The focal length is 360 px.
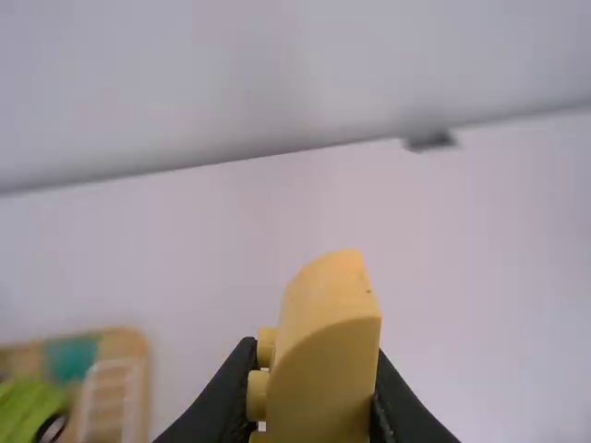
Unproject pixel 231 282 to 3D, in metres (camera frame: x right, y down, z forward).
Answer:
(-0.074, 0.060, 0.371)

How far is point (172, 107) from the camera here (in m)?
0.401

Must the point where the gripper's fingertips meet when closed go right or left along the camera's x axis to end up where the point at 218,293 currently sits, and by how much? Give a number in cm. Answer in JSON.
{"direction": "left", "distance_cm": 8.7}

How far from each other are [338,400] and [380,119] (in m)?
0.450

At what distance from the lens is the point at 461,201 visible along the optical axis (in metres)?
0.416

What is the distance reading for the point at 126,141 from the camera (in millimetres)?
430

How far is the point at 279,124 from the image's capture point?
17.58 inches

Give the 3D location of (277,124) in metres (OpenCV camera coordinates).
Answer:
(-0.032, -0.125, 0.446)

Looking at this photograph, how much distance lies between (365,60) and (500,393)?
0.352m

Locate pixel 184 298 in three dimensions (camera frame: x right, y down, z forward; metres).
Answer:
(-0.120, 0.074, 0.363)

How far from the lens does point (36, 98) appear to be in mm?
364

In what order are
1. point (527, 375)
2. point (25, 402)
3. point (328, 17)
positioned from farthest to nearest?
1. point (328, 17)
2. point (527, 375)
3. point (25, 402)

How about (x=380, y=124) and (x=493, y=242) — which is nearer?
(x=493, y=242)

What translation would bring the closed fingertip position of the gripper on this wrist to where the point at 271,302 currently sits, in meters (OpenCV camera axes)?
(-0.033, 0.042, 0.264)

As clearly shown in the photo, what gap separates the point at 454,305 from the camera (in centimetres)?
35.2

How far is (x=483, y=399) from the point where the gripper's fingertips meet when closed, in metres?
0.288

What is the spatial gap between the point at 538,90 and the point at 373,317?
1.756 feet

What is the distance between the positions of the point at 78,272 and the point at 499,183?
0.486 m

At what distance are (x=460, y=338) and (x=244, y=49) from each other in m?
0.350

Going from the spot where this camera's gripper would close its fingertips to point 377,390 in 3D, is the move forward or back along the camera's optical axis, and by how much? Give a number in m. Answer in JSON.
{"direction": "back", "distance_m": 0.025}

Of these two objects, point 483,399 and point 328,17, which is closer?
point 483,399

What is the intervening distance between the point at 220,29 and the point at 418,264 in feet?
0.995

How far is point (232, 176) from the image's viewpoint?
445 mm

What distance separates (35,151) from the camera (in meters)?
0.420

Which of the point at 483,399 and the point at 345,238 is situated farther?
the point at 345,238

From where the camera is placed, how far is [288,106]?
42.7 centimetres

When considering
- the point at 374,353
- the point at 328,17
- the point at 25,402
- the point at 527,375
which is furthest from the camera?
the point at 328,17
